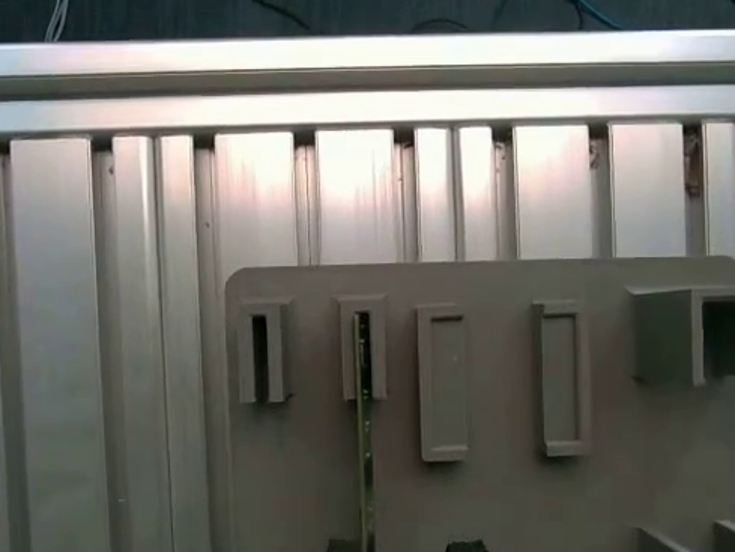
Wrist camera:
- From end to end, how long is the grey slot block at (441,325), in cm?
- 5.8cm
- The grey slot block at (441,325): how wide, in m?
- 0.018m
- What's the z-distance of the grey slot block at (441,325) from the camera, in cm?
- 22.3cm
